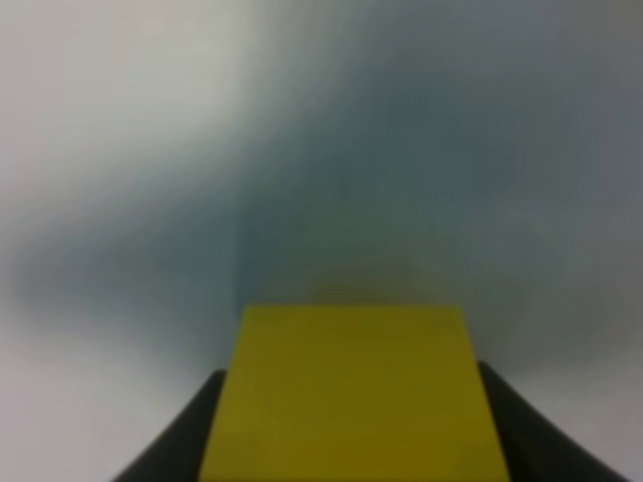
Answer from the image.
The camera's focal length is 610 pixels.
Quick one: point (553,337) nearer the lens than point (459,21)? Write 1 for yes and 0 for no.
0

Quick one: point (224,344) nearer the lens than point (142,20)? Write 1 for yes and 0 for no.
0

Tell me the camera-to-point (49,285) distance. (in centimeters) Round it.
13 cm

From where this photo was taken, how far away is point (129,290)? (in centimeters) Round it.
13 cm

